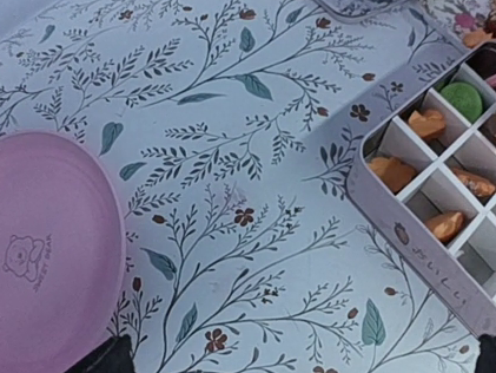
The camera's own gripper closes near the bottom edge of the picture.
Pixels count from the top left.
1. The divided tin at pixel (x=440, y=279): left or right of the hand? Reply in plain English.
Easy: right.
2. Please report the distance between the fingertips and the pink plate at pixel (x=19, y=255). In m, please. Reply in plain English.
approx 0.274 m
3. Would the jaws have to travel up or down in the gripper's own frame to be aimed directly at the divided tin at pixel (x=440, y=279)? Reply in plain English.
You'd move down.
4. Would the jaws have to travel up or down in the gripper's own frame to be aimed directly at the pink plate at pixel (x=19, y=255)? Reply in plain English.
The gripper should go down.
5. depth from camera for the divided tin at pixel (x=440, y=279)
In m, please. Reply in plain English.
0.249 m, roughly.
